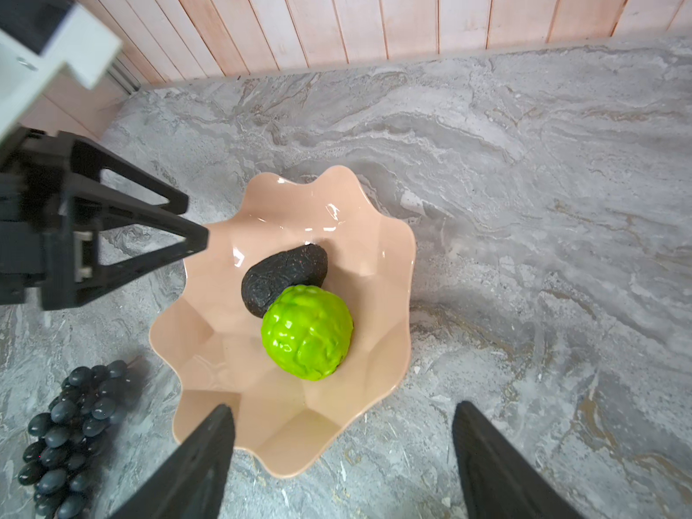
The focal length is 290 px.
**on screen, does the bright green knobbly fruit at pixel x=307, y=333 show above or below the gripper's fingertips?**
Above.

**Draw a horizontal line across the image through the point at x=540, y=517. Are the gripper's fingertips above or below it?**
Above.

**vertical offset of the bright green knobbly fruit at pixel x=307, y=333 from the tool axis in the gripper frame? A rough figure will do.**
Down by 6 cm.

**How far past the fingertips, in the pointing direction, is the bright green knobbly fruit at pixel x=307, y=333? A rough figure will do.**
Approximately 11 cm.

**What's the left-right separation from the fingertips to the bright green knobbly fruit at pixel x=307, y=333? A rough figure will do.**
Left by 2 cm.

